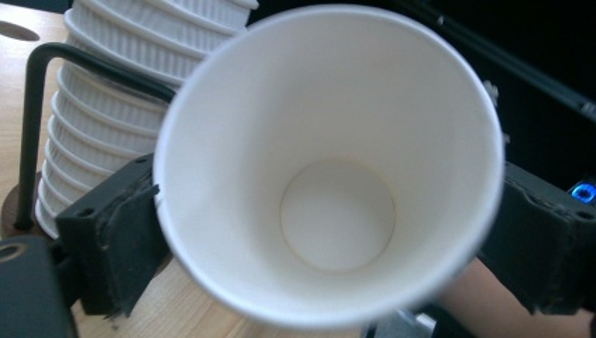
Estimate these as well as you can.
How far away from the viewer does pixel x=111, y=138 sit, in cm? Reply in plain English.
The picture puts pixel x=111, y=138 at a depth of 14.8 cm.

How far away from the viewer does pixel x=543, y=266 sit, in cm? Reply in plain English.
The picture puts pixel x=543, y=266 at a depth of 6.6 cm.

How far away from the viewer does pixel x=108, y=310 sit, in cm? Reply in plain English.
The picture puts pixel x=108, y=310 at a depth of 6.8 cm.

How far away from the viewer does pixel x=21, y=30 sit, in cm? Reply in plain English.
The picture puts pixel x=21, y=30 at a depth of 38.3 cm.

How far away from the viewer does pixel x=93, y=168 sit, in cm? Reply in plain English.
The picture puts pixel x=93, y=168 at a depth of 15.4 cm.

How far away from the viewer does pixel x=287, y=223 sit, in cm? Reply in plain English.
The picture puts pixel x=287, y=223 at a depth of 12.0 cm.

Give me the range from the camera to pixel x=72, y=140. (Unit: cm) Reply in plain English.
Relative to the camera, pixel x=72, y=140 sits at a depth of 15.1 cm.

Quick check: how far is pixel x=543, y=266 from pixel x=108, y=310, in cm? Reply in plain English.
distance from pixel x=543, y=266 to pixel x=108, y=310 is roughly 9.6 cm

